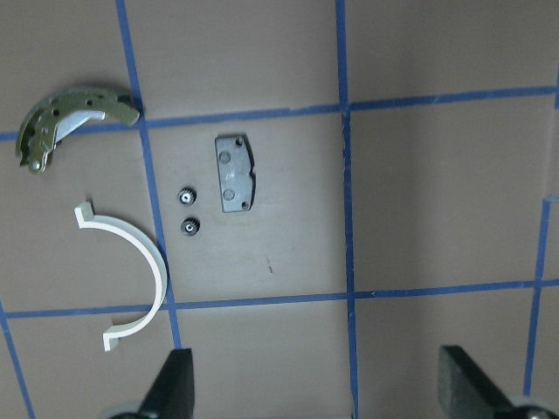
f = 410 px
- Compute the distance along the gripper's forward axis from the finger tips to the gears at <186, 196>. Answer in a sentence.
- To be level with the gears at <186, 196>, the gripper must still advance 0.325 m.
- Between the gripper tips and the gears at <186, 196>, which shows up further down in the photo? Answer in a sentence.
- The gripper tips are further down in the photo.
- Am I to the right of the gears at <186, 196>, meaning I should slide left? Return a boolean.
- true
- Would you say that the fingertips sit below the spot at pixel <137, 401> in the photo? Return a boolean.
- False.
